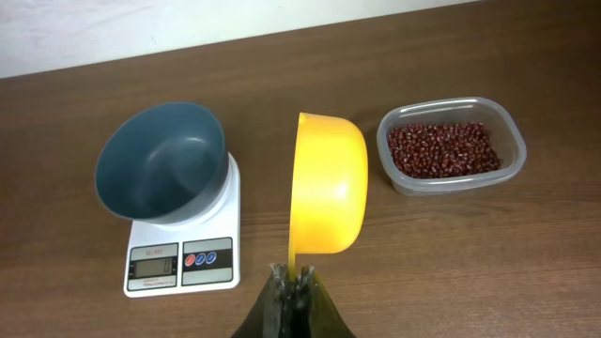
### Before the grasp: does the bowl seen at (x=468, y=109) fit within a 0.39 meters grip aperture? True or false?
true

